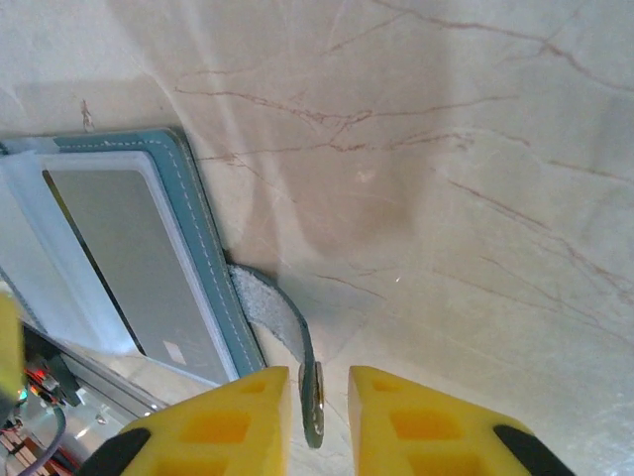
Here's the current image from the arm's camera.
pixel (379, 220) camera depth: 0.081 m.
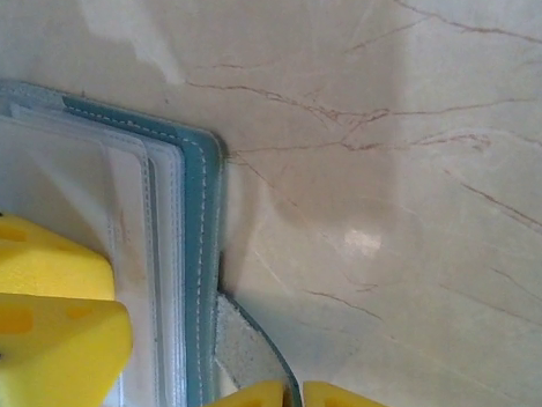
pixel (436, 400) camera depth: 0.092 m.
